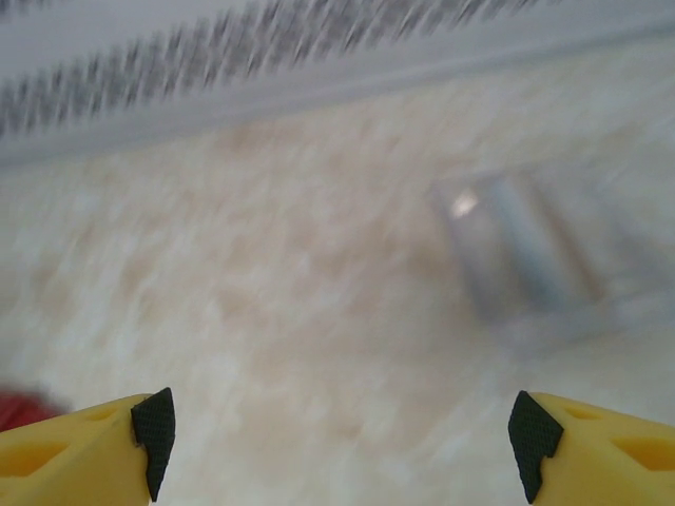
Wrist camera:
> Depth of the spot at pixel (x=91, y=449) from the viewer? (Unit: cm) Roughly is fine.
About 7 centimeters.
> Tell me the distance from the camera to the spot at pixel (x=534, y=79). (Unit: cm) Roughly is fine.
About 39 centimeters.
> I'm wondering how far the spot at pixel (x=596, y=332) is from the spot at pixel (x=326, y=122). (Unit: cm) Roughly is fine.
About 32 centimeters.
> Does the spot at pixel (x=596, y=332) lie beyond 15 centimeters of the camera?
Yes.
> Is the spot at pixel (x=583, y=389) located more distant from the camera compared to the spot at pixel (x=4, y=390)?
No.
> From the spot at pixel (x=91, y=449), how far is the spot at pixel (x=583, y=389)? (Unit: cm) Roughly is fine.
About 25 centimeters.
> Find the distance between the spot at pixel (x=326, y=122) and the camera. (Unit: cm) Roughly is fine.
About 45 centimeters.
> Report the point-to-point distance between the spot at pixel (x=4, y=390) and the spot at pixel (x=431, y=62). (Unit: cm) Roughly is fine.
About 52 centimeters.
